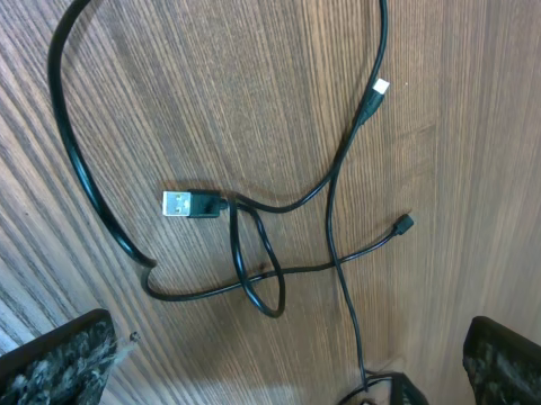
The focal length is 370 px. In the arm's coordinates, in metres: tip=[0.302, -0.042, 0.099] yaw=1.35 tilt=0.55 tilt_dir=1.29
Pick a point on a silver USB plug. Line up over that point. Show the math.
Silver USB plug: pixel (187, 203)
Where the gripper would land: (172, 178)
Offset right in the image ≈ 0.004 m
Offset up in the image ≈ -0.013 m
Image right, in the arm's axes = (cos(yaw), sin(yaw)) = (cos(1.35), sin(1.35)) = (0.219, 0.976)
Image up, in the arm's axes = (-sin(yaw), cos(yaw)) = (-0.976, 0.219)
Move = offset right × image right + offset up × image up = 0.004 × (0.219, 0.976) + (-0.013) × (-0.976, 0.219) = (0.014, 0.001) m
New position = tip + move = (0.302, -0.042) + (0.014, 0.001) = (0.316, -0.041) m
Length of the move = √(0.014² + 0.001²) = 0.014 m
Lined up before the move (within 0.02 m)? 0.014 < 0.02, so yes
